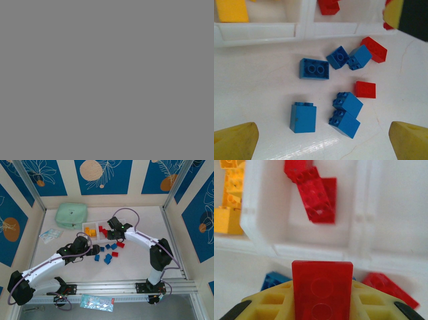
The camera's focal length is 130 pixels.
Looking at this photo, is the tray at (314, 250) farther from the camera than the clamped red lego at (322, 284)? Format: JSON Answer: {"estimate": true}
Work out how far the surface at (322, 181) is from the camera's viewpoint. Use centimeters. Format: JSON Answer: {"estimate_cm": 16.4}
Give me the depth of the surface at (318, 251). Use centimeters. Format: JSON Answer: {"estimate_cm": 16.1}
Need depth of the surface at (350, 273) from the camera. Use centimeters. Format: JSON Answer: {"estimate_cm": 6.6}
Is the surface at (251, 192) nearer than 10 centimeters to the camera or not? Format: JSON Answer: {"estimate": false}
How much distance separates the camera from the surface at (313, 312), in centimeters? Format: JSON Answer: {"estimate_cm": 7.0}
